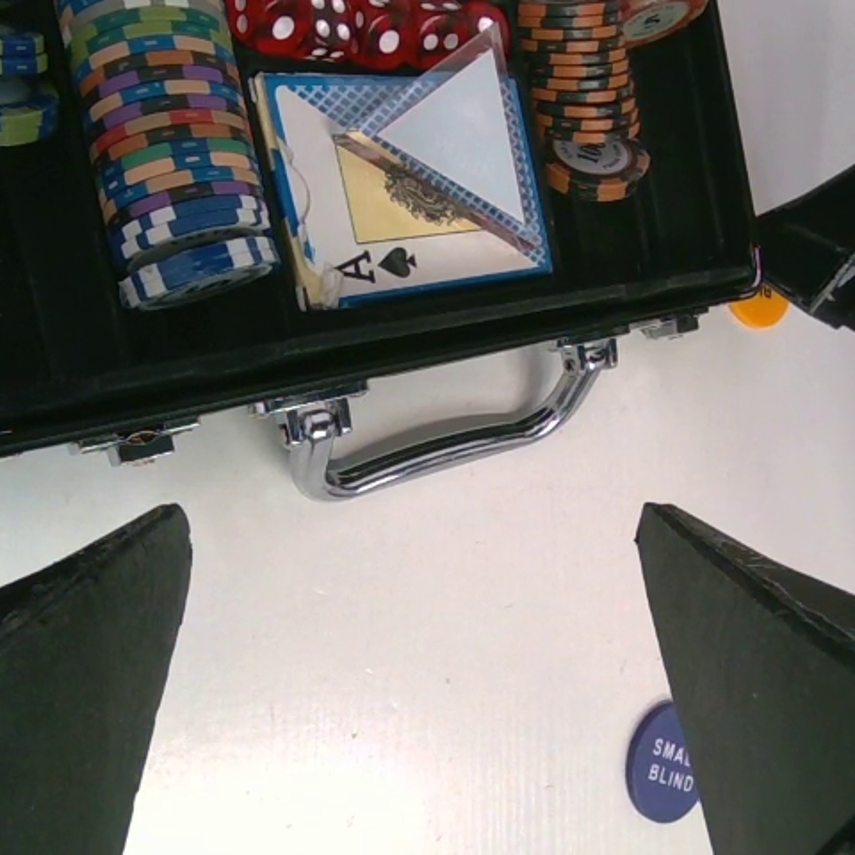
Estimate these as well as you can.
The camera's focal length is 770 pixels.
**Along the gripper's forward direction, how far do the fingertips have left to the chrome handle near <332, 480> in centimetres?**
6.0

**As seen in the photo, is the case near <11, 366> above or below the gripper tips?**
Above

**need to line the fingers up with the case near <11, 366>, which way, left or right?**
left

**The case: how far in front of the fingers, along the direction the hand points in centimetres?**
5.0

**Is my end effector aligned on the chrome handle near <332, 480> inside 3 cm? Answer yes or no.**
No

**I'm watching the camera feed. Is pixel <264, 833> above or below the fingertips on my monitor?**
Below

